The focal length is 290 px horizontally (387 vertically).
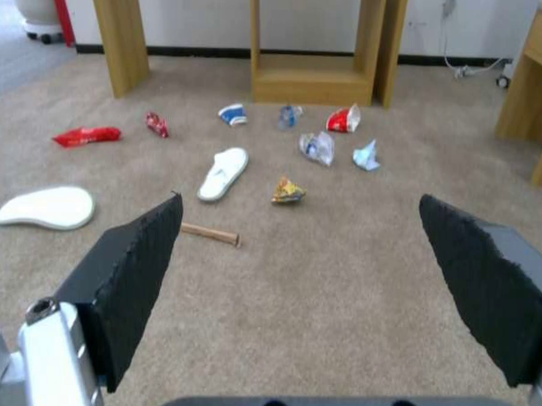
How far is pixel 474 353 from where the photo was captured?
0.555 meters

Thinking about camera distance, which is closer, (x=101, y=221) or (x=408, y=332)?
(x=408, y=332)

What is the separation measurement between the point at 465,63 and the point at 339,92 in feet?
3.687

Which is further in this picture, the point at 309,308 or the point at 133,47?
the point at 133,47

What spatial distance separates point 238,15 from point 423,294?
5.503ft

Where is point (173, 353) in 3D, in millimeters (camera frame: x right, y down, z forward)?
(-189, 218, 557)

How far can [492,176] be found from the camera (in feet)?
3.219

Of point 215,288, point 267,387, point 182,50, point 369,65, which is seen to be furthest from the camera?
point 182,50

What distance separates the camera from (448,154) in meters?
1.081

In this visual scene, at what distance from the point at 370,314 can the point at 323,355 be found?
5.36 inches

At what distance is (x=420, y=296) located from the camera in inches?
25.47

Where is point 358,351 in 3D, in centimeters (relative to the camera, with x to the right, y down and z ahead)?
(17.1, 22.0, 56.1)

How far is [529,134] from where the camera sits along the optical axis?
3.822 feet

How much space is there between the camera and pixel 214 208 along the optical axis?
2.817 ft

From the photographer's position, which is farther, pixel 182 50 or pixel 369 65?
pixel 182 50

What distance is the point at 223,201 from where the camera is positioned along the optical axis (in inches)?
34.69

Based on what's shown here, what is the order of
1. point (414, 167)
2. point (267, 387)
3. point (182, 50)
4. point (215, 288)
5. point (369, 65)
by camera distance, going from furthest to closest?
point (182, 50)
point (369, 65)
point (414, 167)
point (215, 288)
point (267, 387)

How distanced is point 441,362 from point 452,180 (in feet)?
1.923

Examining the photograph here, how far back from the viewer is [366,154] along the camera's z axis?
99.7cm

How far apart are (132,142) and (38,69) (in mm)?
1109

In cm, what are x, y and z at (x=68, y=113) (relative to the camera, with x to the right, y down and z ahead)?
(-90.3, -29.9, 129.9)

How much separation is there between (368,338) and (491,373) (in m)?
0.229

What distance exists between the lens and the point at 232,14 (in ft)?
6.001
